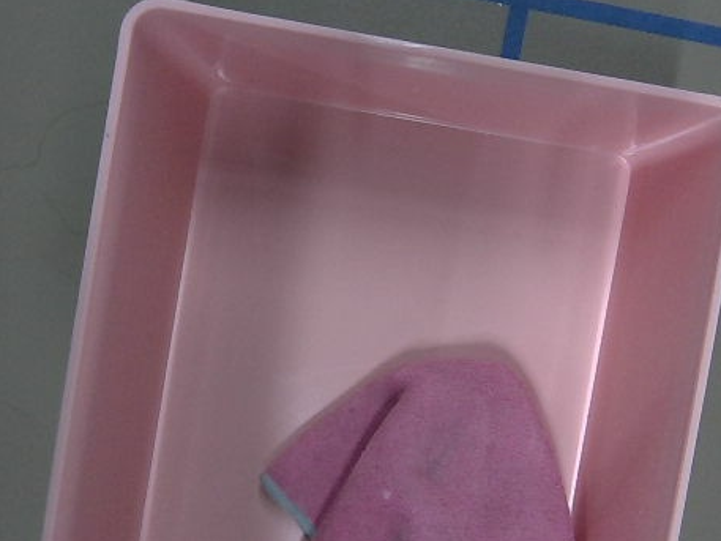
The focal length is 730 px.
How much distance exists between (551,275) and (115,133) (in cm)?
22.1

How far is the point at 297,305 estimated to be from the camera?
38.0cm

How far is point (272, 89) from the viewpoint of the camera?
14.47 inches

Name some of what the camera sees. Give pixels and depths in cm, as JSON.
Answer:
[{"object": "pink bin", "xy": [164, 289], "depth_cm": 35.9}, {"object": "pink cloth", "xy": [429, 500], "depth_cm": 35.6}]

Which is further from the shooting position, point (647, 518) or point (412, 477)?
point (412, 477)

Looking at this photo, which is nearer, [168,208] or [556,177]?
[168,208]

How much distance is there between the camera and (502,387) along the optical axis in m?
0.369

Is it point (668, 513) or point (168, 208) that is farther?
point (168, 208)

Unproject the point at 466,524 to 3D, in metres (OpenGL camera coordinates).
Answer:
(0.052, -0.124, -0.355)

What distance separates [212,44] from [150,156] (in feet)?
0.177

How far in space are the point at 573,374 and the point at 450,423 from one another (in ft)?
0.240

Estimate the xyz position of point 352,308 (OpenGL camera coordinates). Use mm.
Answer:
(-4, -20, -380)

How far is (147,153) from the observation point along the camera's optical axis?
312mm

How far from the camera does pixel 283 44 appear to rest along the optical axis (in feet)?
0.971

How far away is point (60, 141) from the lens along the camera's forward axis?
0.383 m

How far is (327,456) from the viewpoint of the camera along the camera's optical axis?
38.0 centimetres

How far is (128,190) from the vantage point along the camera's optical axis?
29.9 centimetres

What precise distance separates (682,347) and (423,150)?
0.520 ft
